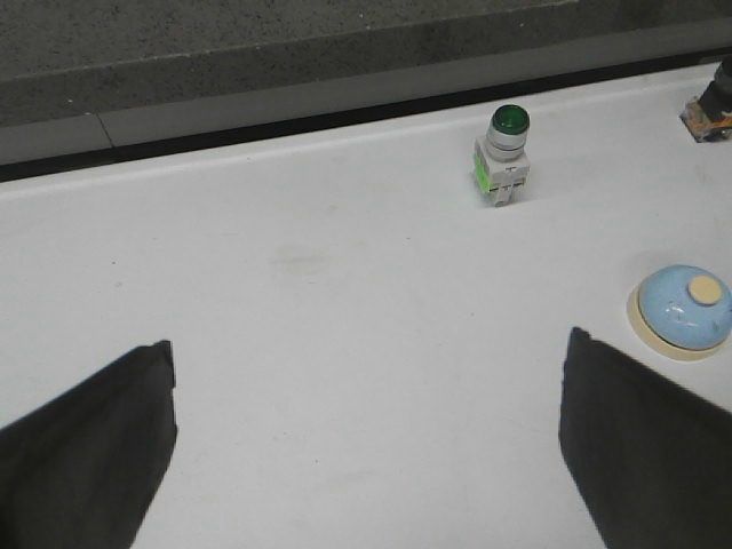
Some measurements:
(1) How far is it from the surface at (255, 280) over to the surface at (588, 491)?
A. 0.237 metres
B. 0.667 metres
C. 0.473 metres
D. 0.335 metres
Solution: D. 0.335 metres
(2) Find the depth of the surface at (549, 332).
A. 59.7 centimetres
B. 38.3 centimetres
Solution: B. 38.3 centimetres
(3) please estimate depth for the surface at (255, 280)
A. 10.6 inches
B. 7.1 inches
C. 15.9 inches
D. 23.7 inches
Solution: C. 15.9 inches
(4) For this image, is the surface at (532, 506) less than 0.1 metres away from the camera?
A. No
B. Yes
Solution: A. No
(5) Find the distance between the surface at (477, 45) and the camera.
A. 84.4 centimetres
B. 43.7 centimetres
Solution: B. 43.7 centimetres
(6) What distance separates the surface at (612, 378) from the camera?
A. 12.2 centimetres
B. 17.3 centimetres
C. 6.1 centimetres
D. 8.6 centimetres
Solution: D. 8.6 centimetres
